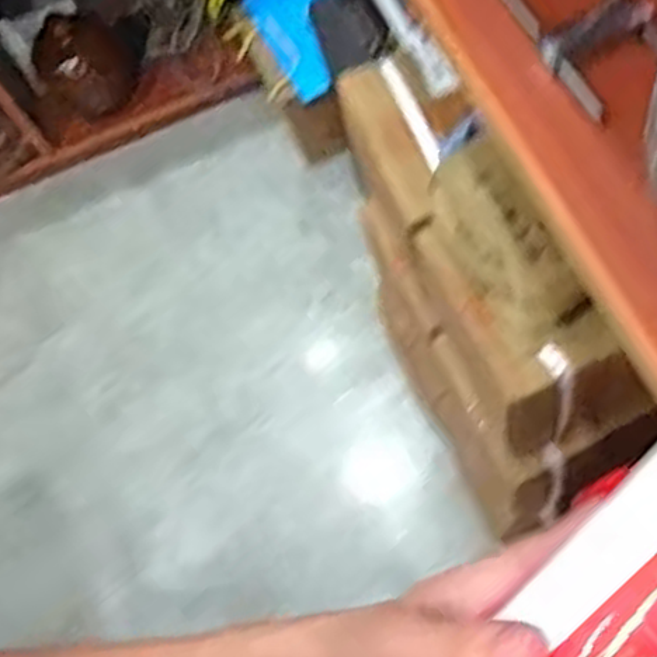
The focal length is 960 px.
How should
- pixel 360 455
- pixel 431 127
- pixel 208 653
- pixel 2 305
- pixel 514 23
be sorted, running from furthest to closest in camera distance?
pixel 2 305 → pixel 360 455 → pixel 431 127 → pixel 514 23 → pixel 208 653

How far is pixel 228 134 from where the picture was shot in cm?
202.5

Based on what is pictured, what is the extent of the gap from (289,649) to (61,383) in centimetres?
158.0

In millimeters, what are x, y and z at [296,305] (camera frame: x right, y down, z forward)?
(-52, -44, 1811)

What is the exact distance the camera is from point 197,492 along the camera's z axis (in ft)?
5.797

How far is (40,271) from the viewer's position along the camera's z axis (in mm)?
1981

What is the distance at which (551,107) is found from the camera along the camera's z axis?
70.0 centimetres

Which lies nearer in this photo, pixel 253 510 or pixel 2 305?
pixel 253 510

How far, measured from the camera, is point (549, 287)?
3.071ft

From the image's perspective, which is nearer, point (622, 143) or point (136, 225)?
point (622, 143)

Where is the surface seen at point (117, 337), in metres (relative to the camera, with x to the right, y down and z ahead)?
(-0.383, 0.015, 1.893)

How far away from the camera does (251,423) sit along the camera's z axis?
1.781 metres

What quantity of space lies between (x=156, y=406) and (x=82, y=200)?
47.5cm

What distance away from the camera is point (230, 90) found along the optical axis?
2025mm

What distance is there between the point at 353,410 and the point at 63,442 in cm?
53.2

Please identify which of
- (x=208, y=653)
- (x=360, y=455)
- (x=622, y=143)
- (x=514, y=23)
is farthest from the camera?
(x=360, y=455)

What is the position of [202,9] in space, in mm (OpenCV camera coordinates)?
(-249, -654, 2016)

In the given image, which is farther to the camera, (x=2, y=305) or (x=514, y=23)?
(x=2, y=305)

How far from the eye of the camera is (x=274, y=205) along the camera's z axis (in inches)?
76.11

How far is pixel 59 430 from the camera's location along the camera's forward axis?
1.868 m

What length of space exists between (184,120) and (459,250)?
1187 millimetres

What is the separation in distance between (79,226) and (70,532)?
1.975 ft

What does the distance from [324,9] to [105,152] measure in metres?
0.742
